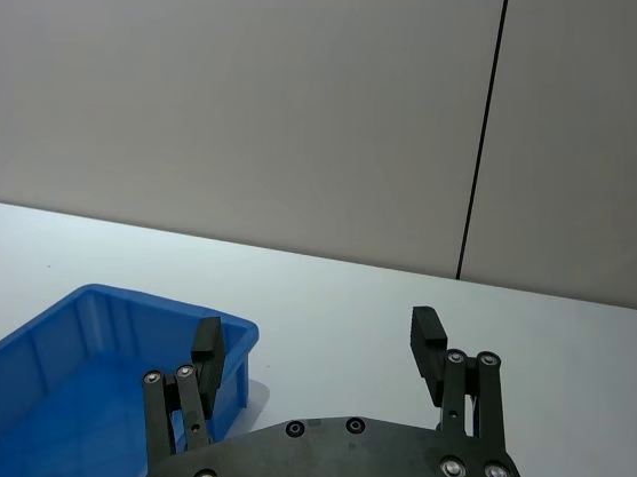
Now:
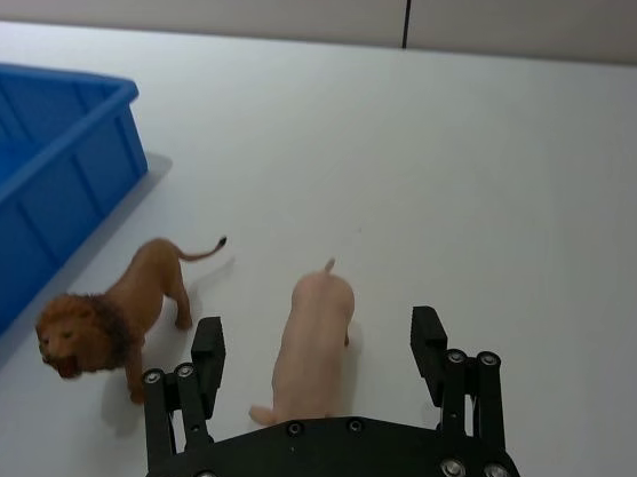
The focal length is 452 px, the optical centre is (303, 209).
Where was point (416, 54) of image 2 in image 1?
[469, 284]
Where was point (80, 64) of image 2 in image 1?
[170, 271]
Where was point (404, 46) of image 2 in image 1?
[457, 276]
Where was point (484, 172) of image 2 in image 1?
[563, 427]
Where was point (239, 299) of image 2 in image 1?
out of view
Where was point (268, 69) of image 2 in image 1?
[341, 292]
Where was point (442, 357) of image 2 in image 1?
on the gripper
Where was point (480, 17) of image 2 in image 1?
[527, 260]
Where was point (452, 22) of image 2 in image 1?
[501, 261]
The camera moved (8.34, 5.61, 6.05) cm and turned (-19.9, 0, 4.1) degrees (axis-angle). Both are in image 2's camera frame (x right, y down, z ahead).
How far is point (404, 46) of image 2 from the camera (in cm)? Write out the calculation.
Same point in image 1: (457, 276)
Lens distortion: small
Without the rotation = (457, 276) rotated by (19.9, 0, -4.1) degrees = (458, 106)
Shift in y = 106 - 46 = 60 px
Pixels from centre = 106 - 209 = -103 px
Depth = (focal length * move down - pixels from centre * move ahead) / shift = (452 * 5.61 - (-103) * 6.05) / 60 = (2535.72 - (-623.15)) / 60 = 3158.87 / 60 = 52.6 cm
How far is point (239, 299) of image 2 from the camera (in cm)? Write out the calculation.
Same point in image 1: out of view, so can't triangulate
Estimated depth: about 26.5 cm
